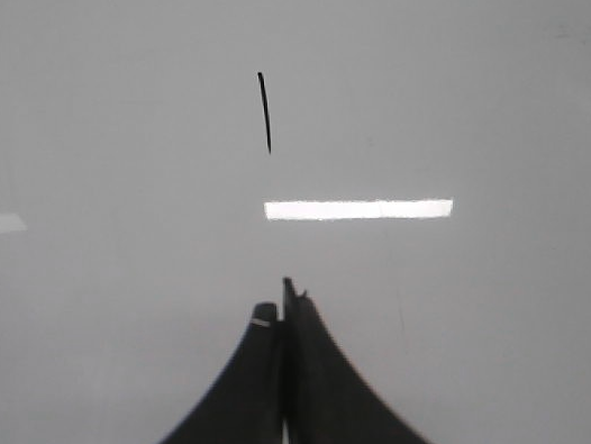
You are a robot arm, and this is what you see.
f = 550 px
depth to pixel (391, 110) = 14.4 inches
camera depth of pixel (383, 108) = 14.5 inches
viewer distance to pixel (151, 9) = 14.8 inches
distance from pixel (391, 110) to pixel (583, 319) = 7.0 inches
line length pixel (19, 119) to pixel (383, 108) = 9.8 inches
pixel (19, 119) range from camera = 14.7 inches
